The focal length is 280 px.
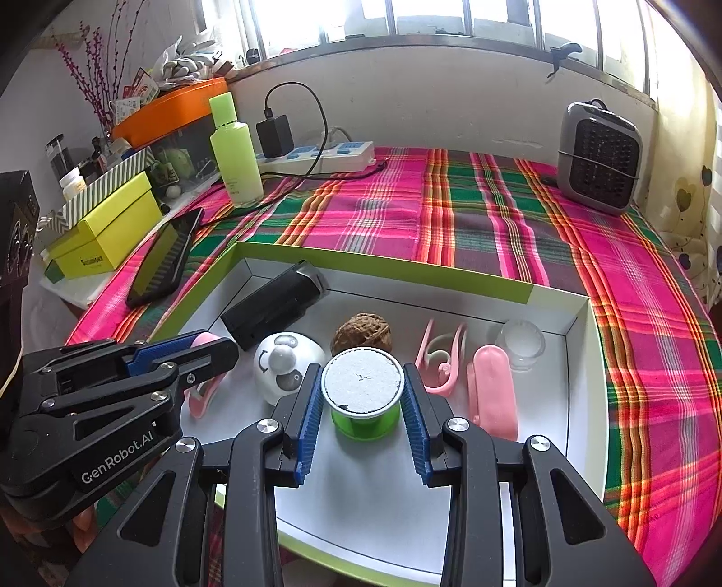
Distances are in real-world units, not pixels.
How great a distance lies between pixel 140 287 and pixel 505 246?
0.354 meters

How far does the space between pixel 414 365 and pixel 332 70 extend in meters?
0.559

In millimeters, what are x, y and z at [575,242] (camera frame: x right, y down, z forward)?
(209, -58, 203)

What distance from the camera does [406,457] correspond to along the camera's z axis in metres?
0.112

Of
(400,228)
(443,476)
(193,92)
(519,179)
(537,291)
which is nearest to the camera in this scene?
(443,476)

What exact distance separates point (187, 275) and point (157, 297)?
0.038 meters

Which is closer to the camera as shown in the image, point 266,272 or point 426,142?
point 266,272

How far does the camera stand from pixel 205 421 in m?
0.133

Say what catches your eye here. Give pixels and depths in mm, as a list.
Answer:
- black rectangular plastic case (271,307): 156 mm
- brown wrinkled walnut (361,332): 131 mm

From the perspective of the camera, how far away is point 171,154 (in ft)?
1.304

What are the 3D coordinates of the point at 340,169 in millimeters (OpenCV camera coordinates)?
(-26, -184, 351)

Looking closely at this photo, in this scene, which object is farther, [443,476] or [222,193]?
[222,193]

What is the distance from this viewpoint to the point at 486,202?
10.27 inches

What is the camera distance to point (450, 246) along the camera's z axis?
0.212 m

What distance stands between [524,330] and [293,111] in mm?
587

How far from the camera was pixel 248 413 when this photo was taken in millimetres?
135

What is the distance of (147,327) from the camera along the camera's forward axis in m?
0.196

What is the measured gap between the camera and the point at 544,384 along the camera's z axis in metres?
0.122
